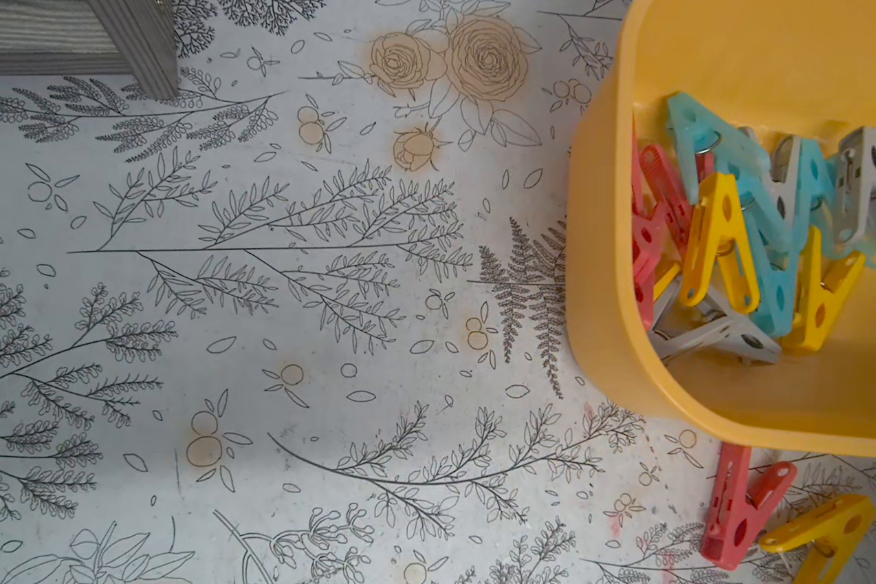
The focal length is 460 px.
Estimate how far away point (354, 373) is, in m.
0.190
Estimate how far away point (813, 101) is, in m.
0.211
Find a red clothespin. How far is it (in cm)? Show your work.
Position in the image: (662, 177)
Endpoints: (647, 145), (689, 235)
Apparent size = √((689 - 647)² + (235 - 145)²) = 99 px
Physical size ≈ 4.4 cm
Distance from the camera = focal length · physical size / apparent size = 460 · 4.4 / 99 = 20.4 cm
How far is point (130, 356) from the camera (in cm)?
17.7
